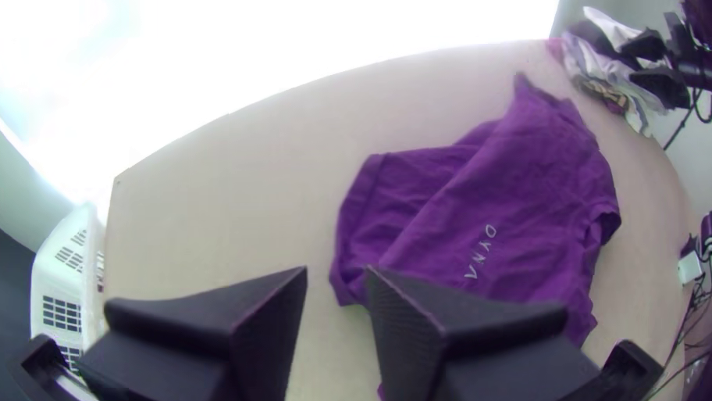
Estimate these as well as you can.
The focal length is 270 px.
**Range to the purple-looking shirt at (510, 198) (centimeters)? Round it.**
Roughly 26 centimeters from the viewpoint.

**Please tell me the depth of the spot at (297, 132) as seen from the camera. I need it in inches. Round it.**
It's roughly 14 inches from the lens.

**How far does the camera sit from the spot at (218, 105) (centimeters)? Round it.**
Depth: 48 centimeters.

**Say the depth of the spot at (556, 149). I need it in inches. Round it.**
Around 11 inches.

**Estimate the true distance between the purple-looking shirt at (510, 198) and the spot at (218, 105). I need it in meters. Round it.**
That's roughly 0.54 meters.

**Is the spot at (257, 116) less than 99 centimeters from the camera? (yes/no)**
Yes

